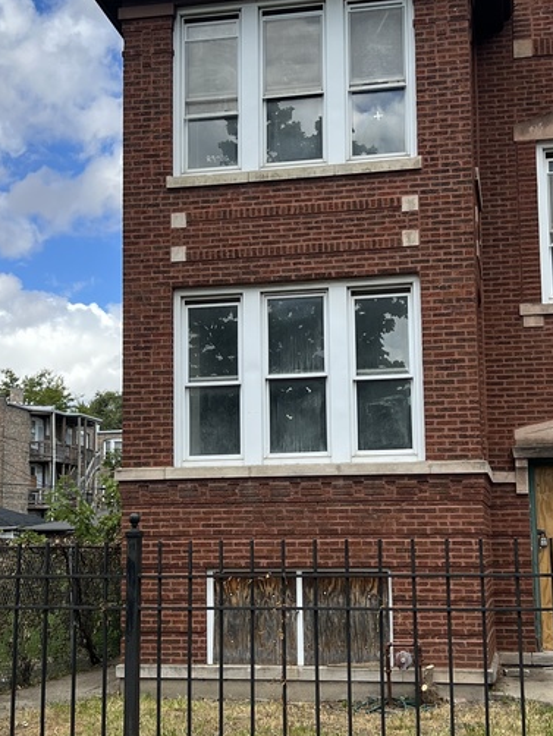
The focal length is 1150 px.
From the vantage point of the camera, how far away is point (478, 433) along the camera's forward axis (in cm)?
1160

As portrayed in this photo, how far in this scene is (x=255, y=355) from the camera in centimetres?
1236

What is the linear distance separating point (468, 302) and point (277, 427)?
2.38 m

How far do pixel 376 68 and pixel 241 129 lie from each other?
160cm

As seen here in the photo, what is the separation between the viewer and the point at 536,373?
1320 cm

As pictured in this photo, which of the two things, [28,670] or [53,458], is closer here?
[28,670]

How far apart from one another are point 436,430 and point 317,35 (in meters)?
4.56

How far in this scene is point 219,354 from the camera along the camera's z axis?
12551 mm

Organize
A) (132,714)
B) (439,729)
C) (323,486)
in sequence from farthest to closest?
1. (323,486)
2. (439,729)
3. (132,714)

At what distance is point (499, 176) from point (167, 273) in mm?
4085

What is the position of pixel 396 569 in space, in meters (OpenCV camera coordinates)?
(1.15, 1.93, 11.03)

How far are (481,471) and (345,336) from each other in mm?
2010

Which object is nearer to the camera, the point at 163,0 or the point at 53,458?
the point at 163,0

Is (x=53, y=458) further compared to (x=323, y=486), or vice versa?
(x=53, y=458)

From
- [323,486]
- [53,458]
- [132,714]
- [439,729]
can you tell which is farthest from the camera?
[53,458]

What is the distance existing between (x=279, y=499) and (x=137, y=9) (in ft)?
18.8

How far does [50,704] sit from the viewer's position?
10883mm

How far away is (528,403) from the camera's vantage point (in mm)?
13198

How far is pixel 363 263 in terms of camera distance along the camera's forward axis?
1207cm

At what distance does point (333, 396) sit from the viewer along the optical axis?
39.6 feet

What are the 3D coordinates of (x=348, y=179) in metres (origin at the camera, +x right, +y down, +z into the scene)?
(0.76, -1.99, 12.26)

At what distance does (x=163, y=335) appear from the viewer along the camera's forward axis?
12.5 meters

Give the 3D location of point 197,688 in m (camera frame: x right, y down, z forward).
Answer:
(-0.76, 3.07, 11.01)
